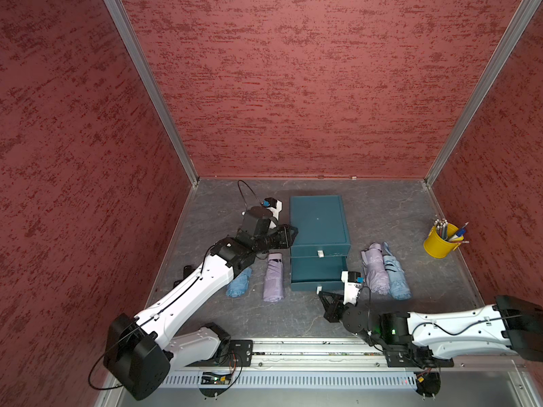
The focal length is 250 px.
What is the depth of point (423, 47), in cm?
80.9
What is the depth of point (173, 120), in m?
1.015
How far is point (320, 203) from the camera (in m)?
0.850
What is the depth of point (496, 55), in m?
0.809
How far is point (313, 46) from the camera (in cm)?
79.7
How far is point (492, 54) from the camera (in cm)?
82.7
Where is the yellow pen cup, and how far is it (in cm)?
(437, 246), 92.1 cm
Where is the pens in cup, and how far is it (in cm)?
(442, 225), 85.5 cm
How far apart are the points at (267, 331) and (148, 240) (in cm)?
54.1
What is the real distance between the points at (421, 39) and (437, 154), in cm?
53.7
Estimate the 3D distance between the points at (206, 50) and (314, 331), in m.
0.991
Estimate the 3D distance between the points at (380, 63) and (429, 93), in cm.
23.9
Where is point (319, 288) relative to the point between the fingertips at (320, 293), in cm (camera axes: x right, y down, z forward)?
-0.1, -0.9, 1.3
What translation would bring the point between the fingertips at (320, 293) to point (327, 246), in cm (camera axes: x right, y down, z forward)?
2.3, -14.1, 0.9
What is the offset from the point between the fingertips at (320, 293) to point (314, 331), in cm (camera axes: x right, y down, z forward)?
-1.4, 14.1, 4.3
